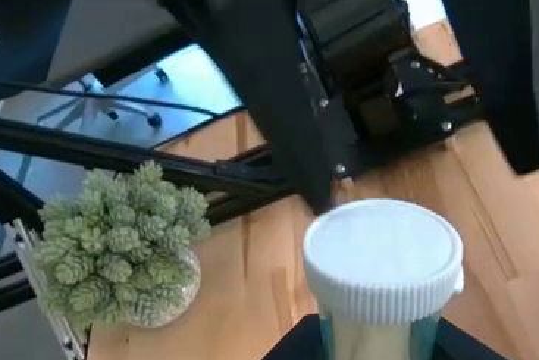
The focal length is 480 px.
For the white cap at <382, 246>, the width is 2.6 centimetres.
The distance from the camera to the white cap at <382, 246> is 8.2 centimetres.
